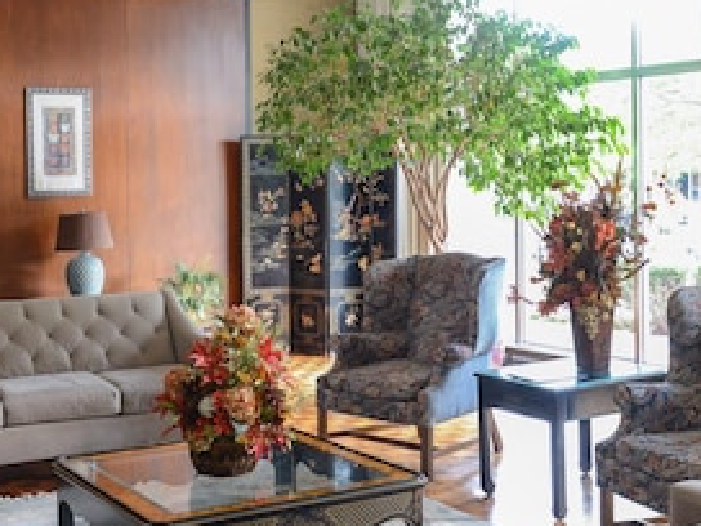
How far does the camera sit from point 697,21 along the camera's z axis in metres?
6.96

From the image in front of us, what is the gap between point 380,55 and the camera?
20.7ft

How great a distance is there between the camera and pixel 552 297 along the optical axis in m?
5.08

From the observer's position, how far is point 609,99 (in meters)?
7.56

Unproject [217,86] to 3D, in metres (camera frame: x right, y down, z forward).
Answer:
(-1.07, -1.42, 9.22)

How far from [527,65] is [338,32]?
3.65ft

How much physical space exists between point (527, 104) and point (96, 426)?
2764 millimetres

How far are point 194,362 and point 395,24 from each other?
291 cm

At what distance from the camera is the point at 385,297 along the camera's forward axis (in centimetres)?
614

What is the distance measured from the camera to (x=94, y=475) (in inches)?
161

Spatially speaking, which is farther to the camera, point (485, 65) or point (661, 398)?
point (485, 65)

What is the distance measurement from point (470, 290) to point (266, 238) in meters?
3.78

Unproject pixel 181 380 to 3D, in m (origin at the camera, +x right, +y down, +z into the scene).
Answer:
(-0.59, 0.41, 4.09)

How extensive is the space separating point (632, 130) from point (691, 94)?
475 millimetres

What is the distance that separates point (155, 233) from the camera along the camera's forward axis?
8.97 metres

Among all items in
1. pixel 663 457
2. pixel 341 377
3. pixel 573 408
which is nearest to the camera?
pixel 663 457

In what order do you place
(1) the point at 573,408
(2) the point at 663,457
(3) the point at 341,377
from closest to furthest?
(2) the point at 663,457
(1) the point at 573,408
(3) the point at 341,377

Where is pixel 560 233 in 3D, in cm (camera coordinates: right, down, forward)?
(92, -13, 509)

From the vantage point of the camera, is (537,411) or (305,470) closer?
(305,470)

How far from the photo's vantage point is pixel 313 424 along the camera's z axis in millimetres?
6794

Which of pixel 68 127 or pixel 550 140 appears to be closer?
pixel 550 140

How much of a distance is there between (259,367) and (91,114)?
511 centimetres

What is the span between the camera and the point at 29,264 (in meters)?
8.46
